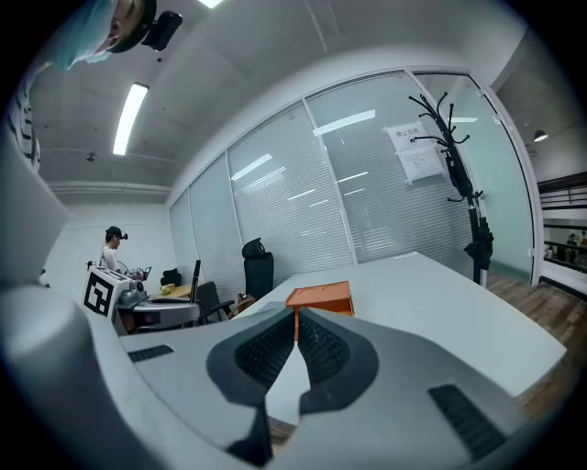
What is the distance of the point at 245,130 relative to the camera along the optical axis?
135.5 cm

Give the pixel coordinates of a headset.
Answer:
[113, 231]

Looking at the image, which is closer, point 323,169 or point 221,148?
point 323,169

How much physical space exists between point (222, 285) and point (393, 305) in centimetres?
194.7

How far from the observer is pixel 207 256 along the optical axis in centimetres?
183.0

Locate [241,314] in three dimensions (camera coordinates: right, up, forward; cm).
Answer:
(-27.1, -38.8, 61.9)

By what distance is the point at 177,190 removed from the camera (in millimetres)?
2219

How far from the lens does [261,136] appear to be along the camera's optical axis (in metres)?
1.289

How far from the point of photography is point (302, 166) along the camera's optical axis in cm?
113.3

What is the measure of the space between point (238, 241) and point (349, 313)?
4.554ft

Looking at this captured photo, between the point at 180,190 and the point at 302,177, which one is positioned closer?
the point at 302,177

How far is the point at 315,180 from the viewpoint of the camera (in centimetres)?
109.9

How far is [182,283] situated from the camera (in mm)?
2419

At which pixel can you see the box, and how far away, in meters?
(321, 298), 0.478 meters

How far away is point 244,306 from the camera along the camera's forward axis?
1.131 metres

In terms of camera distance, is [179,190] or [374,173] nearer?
[374,173]

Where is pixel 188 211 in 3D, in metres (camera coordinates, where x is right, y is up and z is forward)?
(-1.845, 0.444, 2.017)

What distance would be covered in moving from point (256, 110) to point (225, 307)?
2250mm

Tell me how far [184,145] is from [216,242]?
7.716ft
